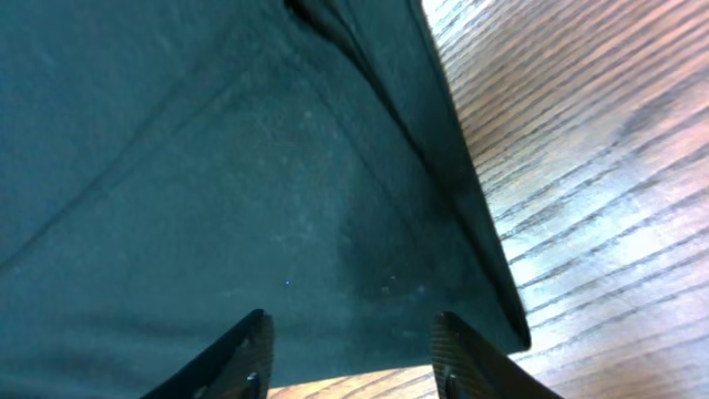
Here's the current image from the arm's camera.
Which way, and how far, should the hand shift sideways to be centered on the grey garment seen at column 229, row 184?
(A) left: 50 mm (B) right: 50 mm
(A) left: 50 mm

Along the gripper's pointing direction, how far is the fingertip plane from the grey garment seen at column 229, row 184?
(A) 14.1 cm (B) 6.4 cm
(B) 6.4 cm

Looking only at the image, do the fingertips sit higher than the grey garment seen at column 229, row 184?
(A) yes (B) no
(B) no

